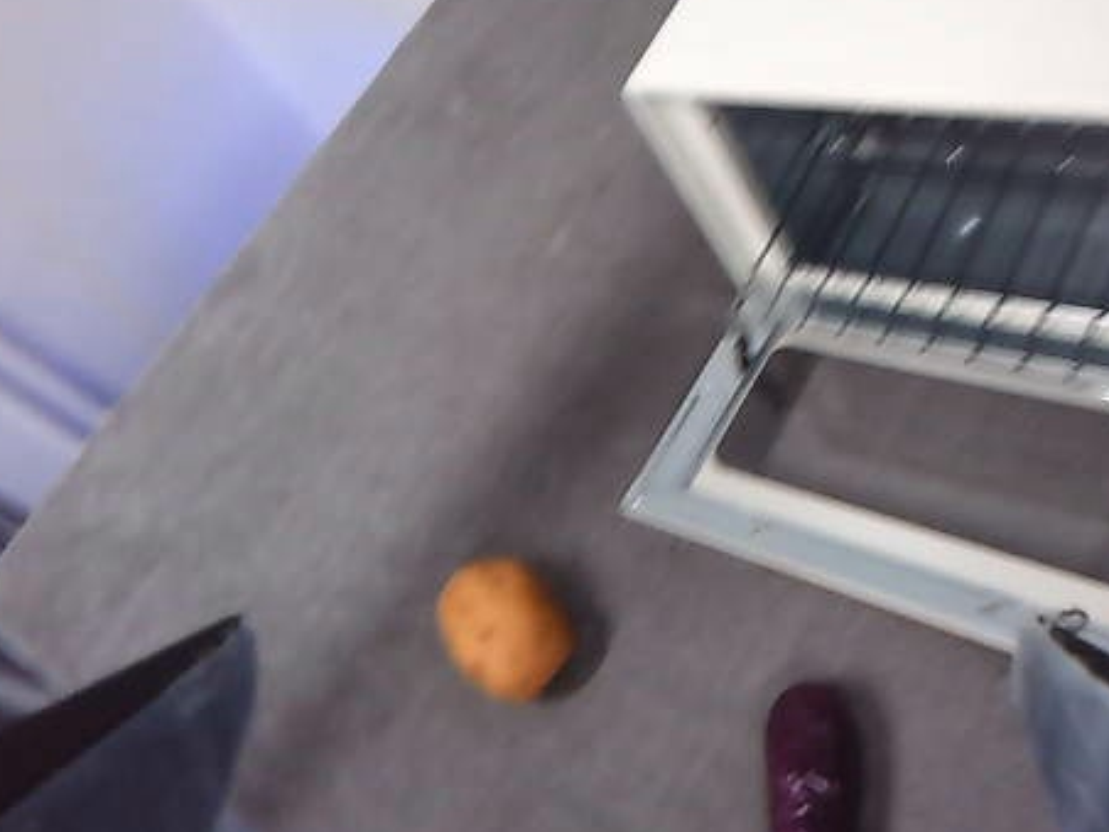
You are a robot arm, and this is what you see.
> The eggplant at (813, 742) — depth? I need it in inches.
19.6
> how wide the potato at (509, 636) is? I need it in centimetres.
7.9
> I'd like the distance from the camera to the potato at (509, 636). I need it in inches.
22.7
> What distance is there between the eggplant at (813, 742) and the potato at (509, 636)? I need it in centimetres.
17.0
